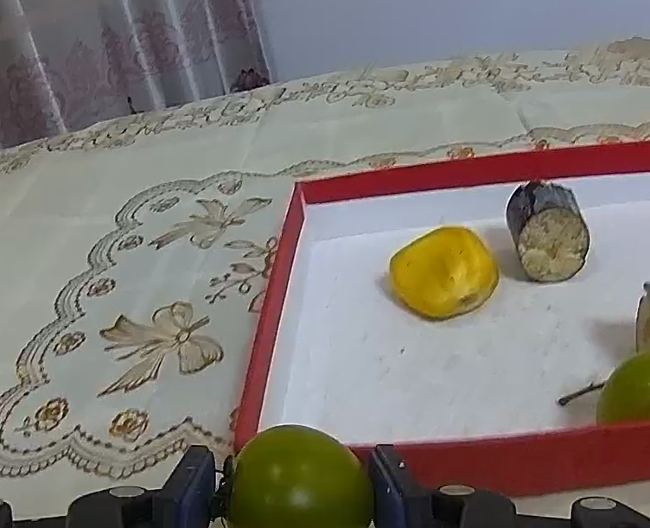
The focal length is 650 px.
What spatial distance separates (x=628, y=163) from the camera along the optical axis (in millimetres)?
321

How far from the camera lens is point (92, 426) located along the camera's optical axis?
0.831 feet

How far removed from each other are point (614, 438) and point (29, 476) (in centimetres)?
21.5

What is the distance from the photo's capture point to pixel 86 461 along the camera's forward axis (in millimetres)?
235

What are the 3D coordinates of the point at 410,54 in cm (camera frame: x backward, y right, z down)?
(-125.3, 17.3, -42.3)

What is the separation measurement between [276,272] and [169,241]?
5.58 inches

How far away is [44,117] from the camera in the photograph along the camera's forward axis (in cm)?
96.2

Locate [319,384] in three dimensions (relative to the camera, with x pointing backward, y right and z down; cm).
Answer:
(-25.2, -0.2, 4.7)

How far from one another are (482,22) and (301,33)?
38.8 cm

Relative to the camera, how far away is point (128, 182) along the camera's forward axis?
1.633 feet

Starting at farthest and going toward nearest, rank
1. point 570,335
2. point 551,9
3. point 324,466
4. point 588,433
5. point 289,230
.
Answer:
point 551,9 → point 289,230 → point 570,335 → point 588,433 → point 324,466

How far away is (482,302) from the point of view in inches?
10.68

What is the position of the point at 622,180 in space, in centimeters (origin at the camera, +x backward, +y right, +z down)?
(-32.3, 16.1, -4.7)

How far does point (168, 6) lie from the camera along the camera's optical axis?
119.6cm

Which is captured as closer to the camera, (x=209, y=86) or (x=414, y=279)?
(x=414, y=279)

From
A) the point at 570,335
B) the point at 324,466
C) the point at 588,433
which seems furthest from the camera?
the point at 570,335

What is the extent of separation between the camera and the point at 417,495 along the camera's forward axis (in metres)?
0.106

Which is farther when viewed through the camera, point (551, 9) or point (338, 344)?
point (551, 9)

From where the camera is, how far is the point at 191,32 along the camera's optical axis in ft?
4.140

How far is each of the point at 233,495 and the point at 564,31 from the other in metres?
1.196

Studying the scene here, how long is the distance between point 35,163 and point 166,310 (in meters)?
0.364

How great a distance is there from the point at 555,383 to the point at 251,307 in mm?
148

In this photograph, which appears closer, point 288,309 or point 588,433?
point 588,433
